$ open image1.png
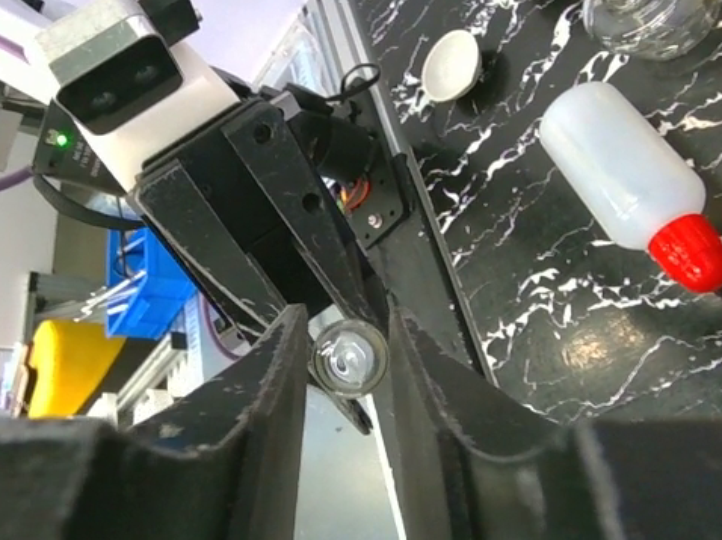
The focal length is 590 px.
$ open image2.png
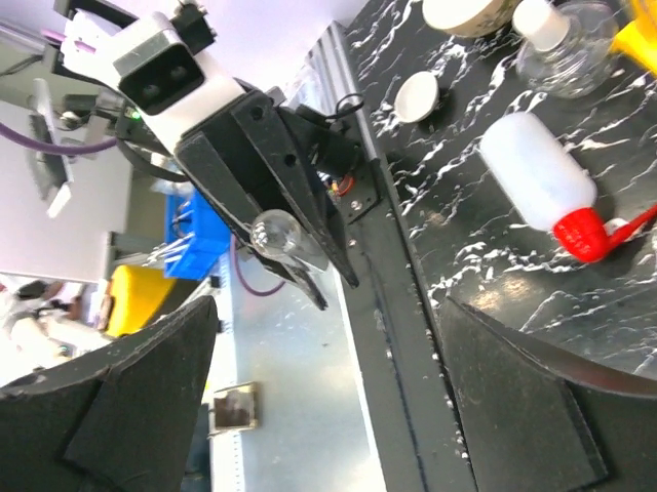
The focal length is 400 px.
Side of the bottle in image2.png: right.
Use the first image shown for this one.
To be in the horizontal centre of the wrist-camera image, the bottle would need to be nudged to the left.
